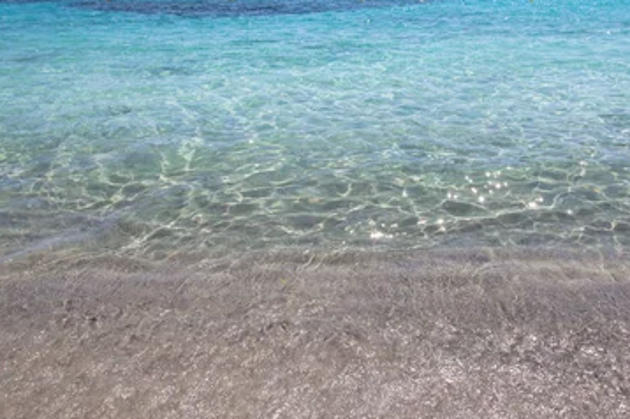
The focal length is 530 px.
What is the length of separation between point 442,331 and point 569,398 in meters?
1.38

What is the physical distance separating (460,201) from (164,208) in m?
4.76

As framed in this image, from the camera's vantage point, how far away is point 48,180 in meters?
10.1

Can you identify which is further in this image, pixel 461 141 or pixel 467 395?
pixel 461 141

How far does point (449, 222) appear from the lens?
783cm

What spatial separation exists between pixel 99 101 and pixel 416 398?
581 inches

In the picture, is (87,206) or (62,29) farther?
(62,29)

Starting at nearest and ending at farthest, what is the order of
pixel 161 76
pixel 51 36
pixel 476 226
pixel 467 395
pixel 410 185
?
pixel 467 395 < pixel 476 226 < pixel 410 185 < pixel 161 76 < pixel 51 36

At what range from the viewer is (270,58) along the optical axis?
24.5 metres

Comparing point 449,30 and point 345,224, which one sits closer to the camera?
point 345,224

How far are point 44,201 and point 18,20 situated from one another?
44.7 meters

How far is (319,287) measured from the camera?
20.9 feet

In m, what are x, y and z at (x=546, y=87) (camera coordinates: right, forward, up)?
(7.63, 16.73, 4.03)

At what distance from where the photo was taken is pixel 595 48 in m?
26.4

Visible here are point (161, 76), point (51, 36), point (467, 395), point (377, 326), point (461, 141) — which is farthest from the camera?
point (51, 36)

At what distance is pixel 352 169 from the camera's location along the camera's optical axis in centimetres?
1009

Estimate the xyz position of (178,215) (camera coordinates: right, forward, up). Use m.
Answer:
(-2.08, 8.54, -0.09)

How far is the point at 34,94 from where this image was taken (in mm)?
17556

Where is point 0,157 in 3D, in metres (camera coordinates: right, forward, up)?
(-6.28, 11.48, 1.06)

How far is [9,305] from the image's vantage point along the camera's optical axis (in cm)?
641

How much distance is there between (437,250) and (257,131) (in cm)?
698

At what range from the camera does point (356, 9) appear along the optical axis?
6089cm

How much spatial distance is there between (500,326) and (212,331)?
300 cm
